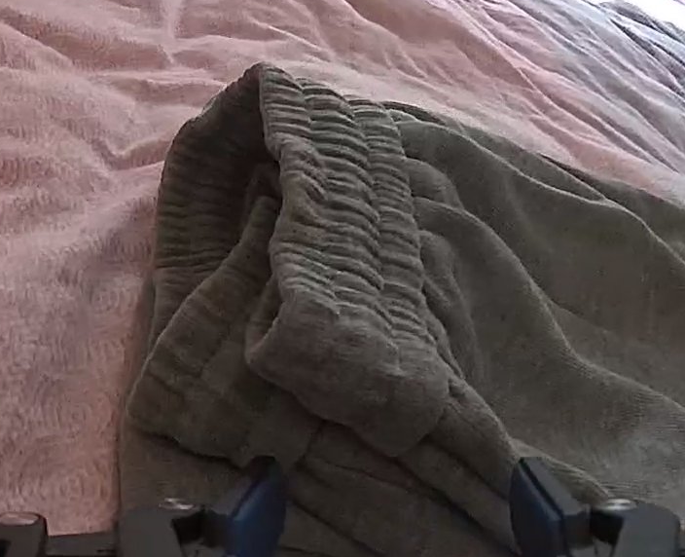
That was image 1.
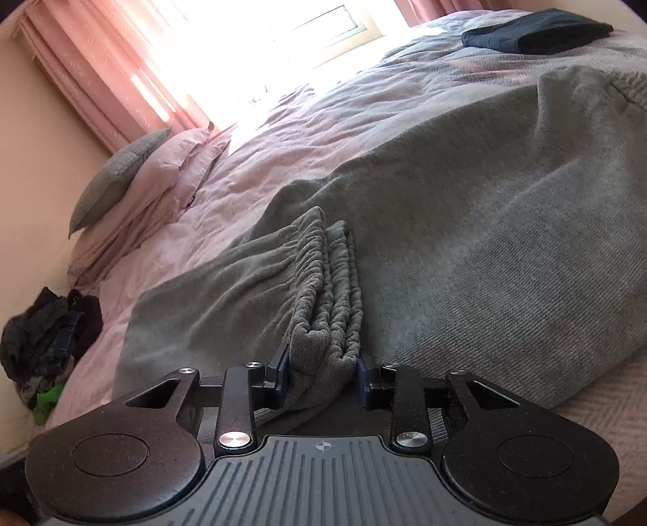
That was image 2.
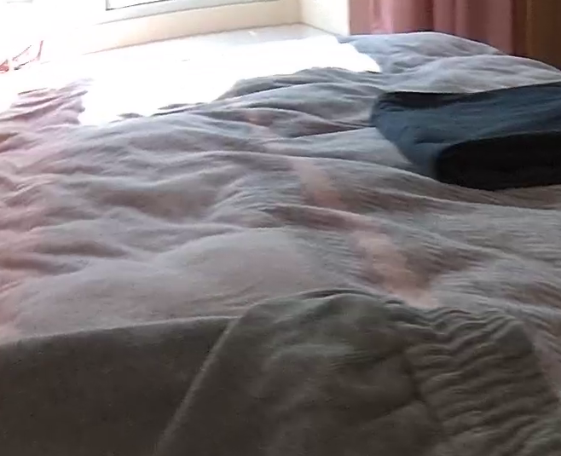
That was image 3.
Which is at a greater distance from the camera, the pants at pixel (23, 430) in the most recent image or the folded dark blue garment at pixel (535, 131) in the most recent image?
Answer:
The folded dark blue garment.
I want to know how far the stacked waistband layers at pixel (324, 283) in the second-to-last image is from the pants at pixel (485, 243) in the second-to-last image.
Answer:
9.3 centimetres.
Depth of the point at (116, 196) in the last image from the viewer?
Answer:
65.1 centimetres.
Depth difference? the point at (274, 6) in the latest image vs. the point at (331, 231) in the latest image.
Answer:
225.2 centimetres.
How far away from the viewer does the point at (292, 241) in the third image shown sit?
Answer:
48.9 centimetres.
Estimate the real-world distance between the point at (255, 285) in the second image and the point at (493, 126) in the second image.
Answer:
21.8 centimetres.
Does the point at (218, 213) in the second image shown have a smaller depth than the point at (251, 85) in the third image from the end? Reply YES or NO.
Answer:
NO.
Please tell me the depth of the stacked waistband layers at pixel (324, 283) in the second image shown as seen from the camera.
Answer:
16.8 centimetres.
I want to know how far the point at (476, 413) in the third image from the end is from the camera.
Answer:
16.0 centimetres.
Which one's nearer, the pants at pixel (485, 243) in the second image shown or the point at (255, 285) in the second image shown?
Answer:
The pants at pixel (485, 243) in the second image shown.
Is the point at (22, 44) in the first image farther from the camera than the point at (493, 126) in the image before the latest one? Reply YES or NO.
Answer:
YES.
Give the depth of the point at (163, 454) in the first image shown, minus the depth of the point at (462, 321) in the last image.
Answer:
-5.7 centimetres.
